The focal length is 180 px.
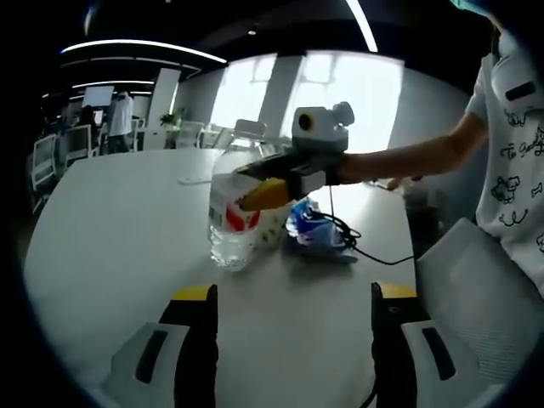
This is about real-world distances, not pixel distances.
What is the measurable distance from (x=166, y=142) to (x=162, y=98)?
8.734 ft

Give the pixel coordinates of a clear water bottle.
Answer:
[229,223]

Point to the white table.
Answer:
(119, 221)

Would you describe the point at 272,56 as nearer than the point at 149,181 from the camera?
No

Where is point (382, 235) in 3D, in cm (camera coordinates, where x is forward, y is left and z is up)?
(43.9, -25.6, -7.2)

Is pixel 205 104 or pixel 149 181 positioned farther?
pixel 205 104

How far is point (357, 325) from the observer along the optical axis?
17.0 cm

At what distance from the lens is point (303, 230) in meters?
0.313

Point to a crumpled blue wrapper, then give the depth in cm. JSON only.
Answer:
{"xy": [313, 231], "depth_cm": 28.8}

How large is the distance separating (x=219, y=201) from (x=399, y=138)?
245.2cm

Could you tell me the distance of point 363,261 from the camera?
30.4 cm

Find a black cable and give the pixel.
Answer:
(350, 241)

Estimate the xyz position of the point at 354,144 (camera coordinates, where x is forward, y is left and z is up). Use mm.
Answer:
(2309, -920, 911)

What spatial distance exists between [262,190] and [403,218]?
2.379 ft

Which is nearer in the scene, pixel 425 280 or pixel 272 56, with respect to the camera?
pixel 425 280

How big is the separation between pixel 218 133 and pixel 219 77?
6.277 ft

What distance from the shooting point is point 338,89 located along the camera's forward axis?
2195mm

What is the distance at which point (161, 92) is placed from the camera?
10.753ft

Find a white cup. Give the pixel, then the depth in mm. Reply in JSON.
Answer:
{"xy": [272, 224], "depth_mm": 255}

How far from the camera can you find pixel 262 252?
0.263 meters

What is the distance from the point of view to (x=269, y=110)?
284.3 centimetres

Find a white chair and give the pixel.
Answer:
(476,280)

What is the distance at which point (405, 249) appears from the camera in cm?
38.9
